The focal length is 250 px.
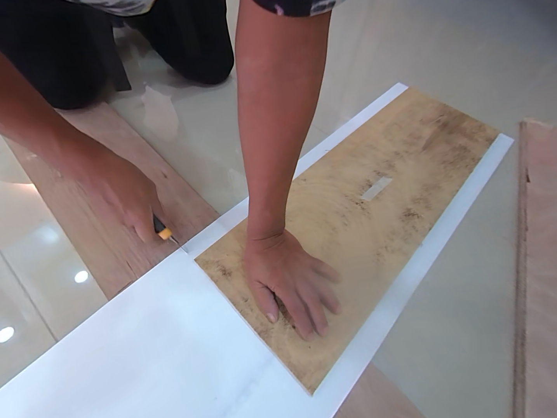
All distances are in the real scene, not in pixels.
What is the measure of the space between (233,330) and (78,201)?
0.361 m

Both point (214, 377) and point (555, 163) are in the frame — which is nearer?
point (214, 377)

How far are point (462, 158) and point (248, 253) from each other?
1.680 ft

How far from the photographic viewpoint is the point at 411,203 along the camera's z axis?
0.469 metres

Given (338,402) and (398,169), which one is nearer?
(338,402)

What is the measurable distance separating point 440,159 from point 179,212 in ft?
1.781

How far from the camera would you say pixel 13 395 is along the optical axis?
304 mm

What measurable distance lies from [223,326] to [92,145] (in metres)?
0.299

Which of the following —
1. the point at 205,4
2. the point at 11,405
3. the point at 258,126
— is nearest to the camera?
the point at 258,126

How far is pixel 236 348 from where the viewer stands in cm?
34.0

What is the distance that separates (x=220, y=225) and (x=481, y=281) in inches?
19.41

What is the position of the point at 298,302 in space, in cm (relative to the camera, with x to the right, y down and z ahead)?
(2.8, 12.7, 33.7)

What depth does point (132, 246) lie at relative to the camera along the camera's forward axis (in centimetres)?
40.8

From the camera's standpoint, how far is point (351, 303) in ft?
1.201

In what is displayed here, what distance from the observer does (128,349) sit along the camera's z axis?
0.331 m

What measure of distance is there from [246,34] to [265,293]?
300 mm

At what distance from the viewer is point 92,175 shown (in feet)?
1.069

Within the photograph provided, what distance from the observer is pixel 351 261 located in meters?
0.403

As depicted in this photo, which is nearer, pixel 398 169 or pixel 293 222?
pixel 293 222

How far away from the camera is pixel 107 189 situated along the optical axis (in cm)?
33.6

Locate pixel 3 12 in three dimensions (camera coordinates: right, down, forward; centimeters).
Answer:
(-45.9, -32.8, 41.4)

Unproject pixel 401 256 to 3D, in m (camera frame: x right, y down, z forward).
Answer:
(0.203, 0.079, 0.409)

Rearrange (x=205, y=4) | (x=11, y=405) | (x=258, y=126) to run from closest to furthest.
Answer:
(x=258, y=126), (x=11, y=405), (x=205, y=4)
